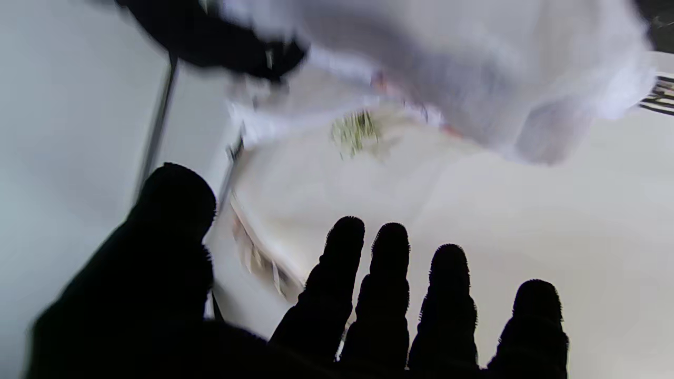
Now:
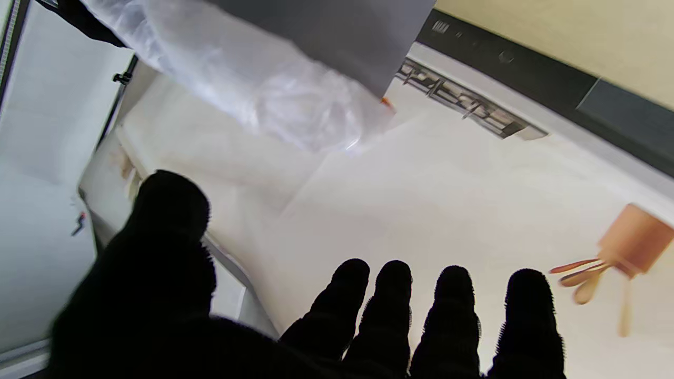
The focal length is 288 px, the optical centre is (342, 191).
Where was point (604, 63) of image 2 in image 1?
out of view
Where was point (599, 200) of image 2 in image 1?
out of view
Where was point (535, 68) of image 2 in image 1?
out of view
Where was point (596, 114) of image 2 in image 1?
out of view
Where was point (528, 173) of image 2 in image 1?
out of view
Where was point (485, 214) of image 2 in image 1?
out of view
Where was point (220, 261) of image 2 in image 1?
hidden
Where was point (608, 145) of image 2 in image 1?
out of view
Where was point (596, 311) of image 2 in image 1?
out of view
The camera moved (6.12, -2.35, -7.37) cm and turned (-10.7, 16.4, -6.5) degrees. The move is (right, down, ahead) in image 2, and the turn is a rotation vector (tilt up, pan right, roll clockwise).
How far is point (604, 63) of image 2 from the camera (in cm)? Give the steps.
Match in image 1: out of view, so can't triangulate
Estimated depth ≈ 38.4 cm
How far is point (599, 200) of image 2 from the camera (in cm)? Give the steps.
Match in image 1: out of view, so can't triangulate
Estimated depth ≈ 45.8 cm
